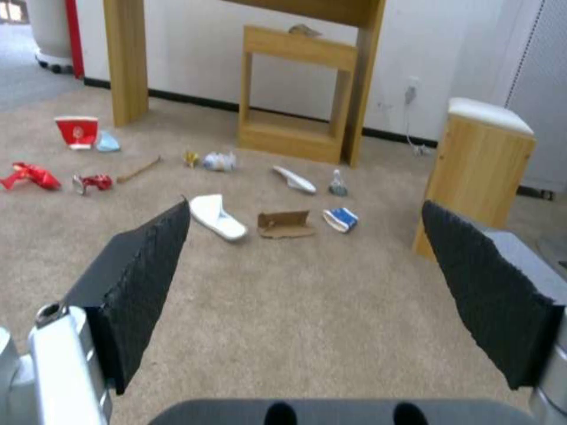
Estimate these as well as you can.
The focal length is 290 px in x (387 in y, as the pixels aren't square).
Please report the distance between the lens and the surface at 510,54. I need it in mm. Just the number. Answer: 1444
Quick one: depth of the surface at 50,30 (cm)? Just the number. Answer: 215.0
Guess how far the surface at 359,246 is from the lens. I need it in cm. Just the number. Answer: 104.1
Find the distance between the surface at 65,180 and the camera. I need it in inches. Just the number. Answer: 42.6
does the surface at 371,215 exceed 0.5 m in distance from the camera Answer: yep
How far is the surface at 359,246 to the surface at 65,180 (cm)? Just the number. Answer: 114.0
